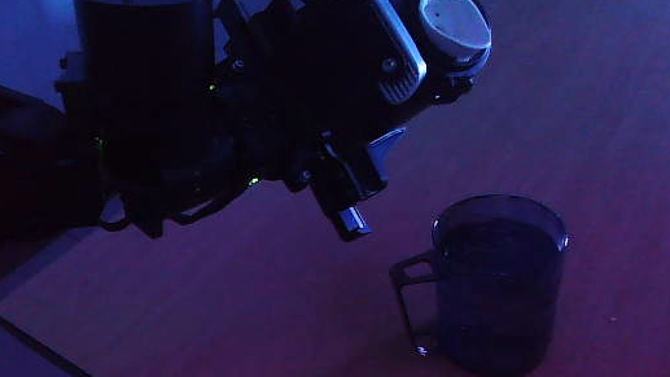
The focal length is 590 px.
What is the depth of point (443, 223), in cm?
37.9
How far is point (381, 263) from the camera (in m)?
0.499
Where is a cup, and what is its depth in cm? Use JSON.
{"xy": [499, 284], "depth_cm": 33.9}
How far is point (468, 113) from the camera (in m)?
0.655
